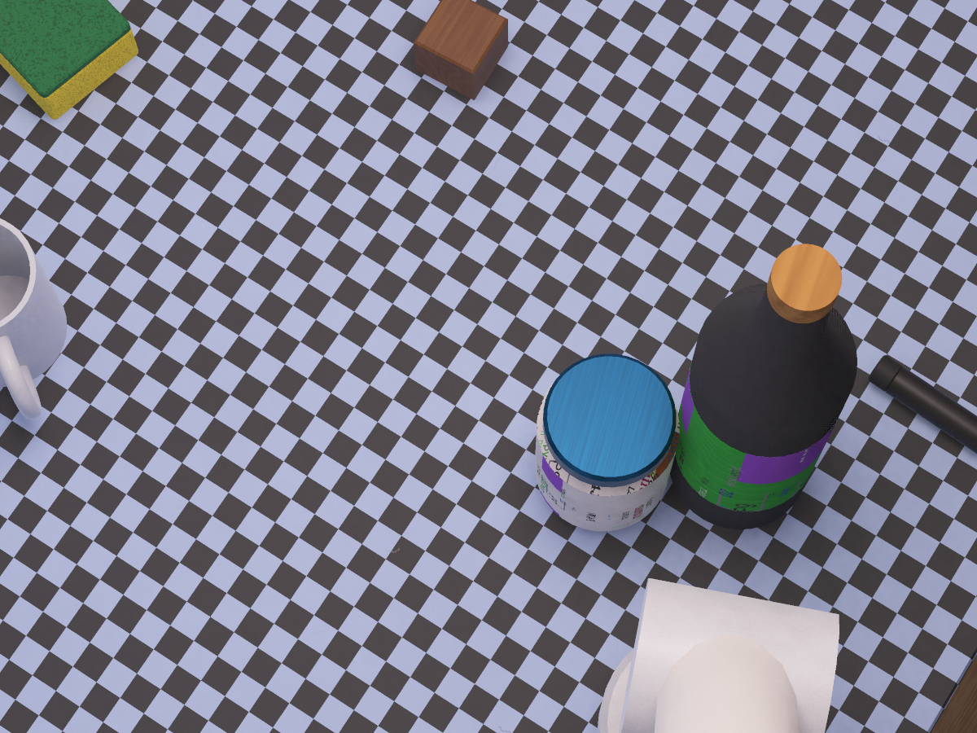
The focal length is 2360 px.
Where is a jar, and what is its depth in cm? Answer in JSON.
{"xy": [606, 442], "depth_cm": 118.2}
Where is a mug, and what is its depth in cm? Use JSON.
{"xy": [28, 323], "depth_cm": 123.7}
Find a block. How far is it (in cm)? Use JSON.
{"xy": [461, 45], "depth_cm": 131.7}
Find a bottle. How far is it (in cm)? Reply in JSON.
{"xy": [764, 392], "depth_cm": 107.5}
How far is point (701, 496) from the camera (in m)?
1.239
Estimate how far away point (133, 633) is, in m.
1.259
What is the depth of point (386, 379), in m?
1.300
